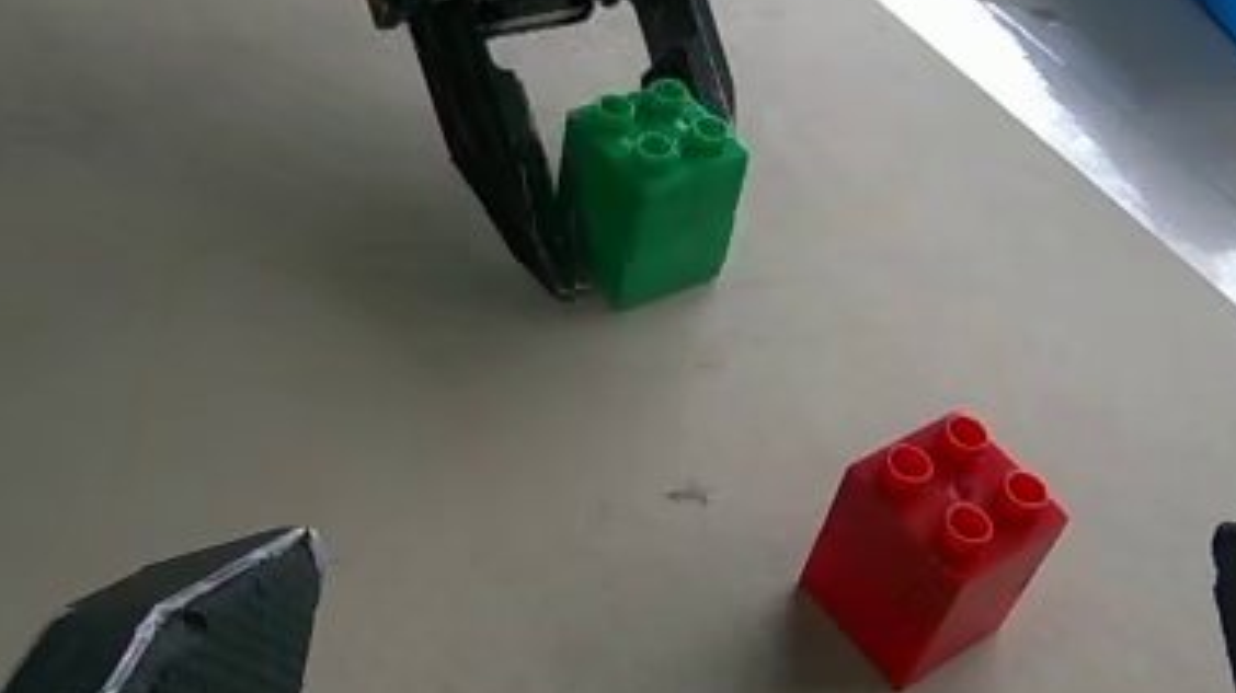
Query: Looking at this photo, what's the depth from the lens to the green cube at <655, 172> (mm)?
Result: ~266 millimeters
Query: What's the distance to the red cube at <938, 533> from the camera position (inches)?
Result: ~8.5 inches
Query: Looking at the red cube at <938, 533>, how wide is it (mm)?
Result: ~43 millimeters
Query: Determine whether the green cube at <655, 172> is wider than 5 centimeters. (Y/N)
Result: N
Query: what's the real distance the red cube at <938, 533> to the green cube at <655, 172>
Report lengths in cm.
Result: ~9.8 centimeters
